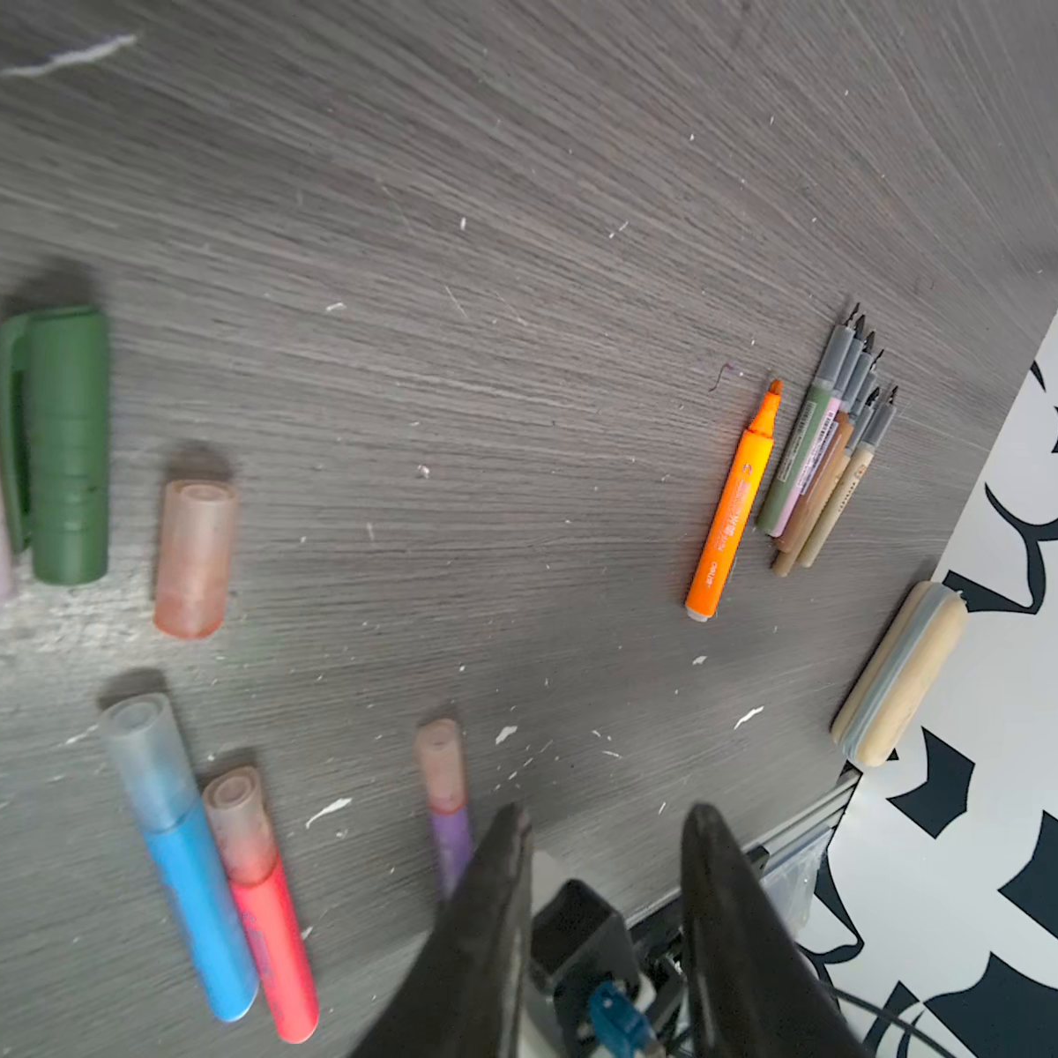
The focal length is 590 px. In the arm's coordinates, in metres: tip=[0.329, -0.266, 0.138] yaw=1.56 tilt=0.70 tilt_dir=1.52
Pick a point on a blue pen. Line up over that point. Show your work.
Blue pen: pixel (137, 725)
Where the gripper would land: (326, 524)
Gap right in the picture ≈ -0.059 m
Gap up in the picture ≈ -0.033 m
Picture right, in the arm's axes = (cos(yaw), sin(yaw)) = (cos(1.56), sin(1.56)) = (0.011, 1.000)
Picture up, in the arm's axes = (-sin(yaw), cos(yaw)) = (-1.000, 0.011)
Move = gap right * picture right + gap up * picture up = -0.059 * (0.011, 1.000) + (-0.033) * (-1.000, 0.011) = (0.032, -0.059) m
Goal = tip + move = (0.329, -0.266) + (0.032, -0.059) = (0.361, -0.325) m
Length of the move = sqrt(0.032^2 + (-0.059)^2) = 0.067 m
Already lined up (within 0.02 m)? 0.067 >= 0.02, so no
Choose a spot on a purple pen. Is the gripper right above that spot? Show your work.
Purple pen: pixel (436, 736)
Where the gripper would land: (326, 524)
Gap right in the picture ≈ 0.023 m
Gap up in the picture ≈ -0.103 m
Picture right, in the arm's axes = (cos(yaw), sin(yaw)) = (cos(1.56), sin(1.56)) = (0.011, 1.000)
Picture up, in the arm's axes = (-sin(yaw), cos(yaw)) = (-1.000, 0.011)
Move = gap right * picture right + gap up * picture up = 0.023 * (0.011, 1.000) + (-0.103) * (-1.000, 0.011) = (0.103, 0.022) m
Goal = tip + move = (0.329, -0.266) + (0.103, 0.022) = (0.432, -0.244) m
Length of the move = sqrt(0.103^2 + 0.022^2) = 0.105 m
Lined up (within 0.02 m)? 0.105 >= 0.02, so no
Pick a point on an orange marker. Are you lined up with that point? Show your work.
Orange marker: pixel (760, 435)
Where the gripper would land: (326, 524)
Gap right in the picture ≈ 0.200 m
Gap up in the picture ≈ -0.020 m (as if seen from straight overhead; perspective puts the point's pixel above the landing spot)
Picture right, in the arm's axes = (cos(yaw), sin(yaw)) = (cos(1.56), sin(1.56)) = (0.011, 1.000)
Picture up, in the arm's axes = (-sin(yaw), cos(yaw)) = (-1.000, 0.011)
Move = gap right * picture right + gap up * picture up = 0.200 * (0.011, 1.000) + (-0.020) * (-1.000, 0.011) = (0.022, 0.200) m
Goal = tip + move = (0.329, -0.266) + (0.022, 0.200) = (0.351, -0.066) m
Length of the move = sqrt(0.022^2 + 0.200^2) = 0.201 m
Lined up (within 0.02 m)? 0.201 >= 0.02, so no
